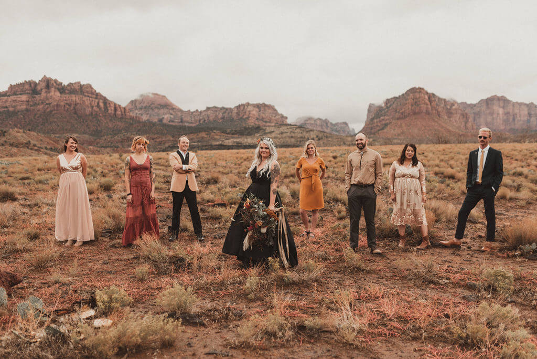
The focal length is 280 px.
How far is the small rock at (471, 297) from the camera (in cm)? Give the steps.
Edges: (462, 296), (478, 297)
True size ~ 23.0 cm
Apparent size = sqrt((478 - 462)**2 + (297 - 296)**2) = 16 px
Distance = focal length * true size / apparent size = 280 * 23.0 / 16 = 402.5 cm
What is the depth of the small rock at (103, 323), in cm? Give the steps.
Edges: (92, 324), (112, 321)
True size ~ 21.7 cm
Apparent size = sqrt((112 - 92)**2 + (324 - 321)**2) = 20 px
Distance = focal length * true size / apparent size = 280 * 21.7 / 20 = 303.8 cm
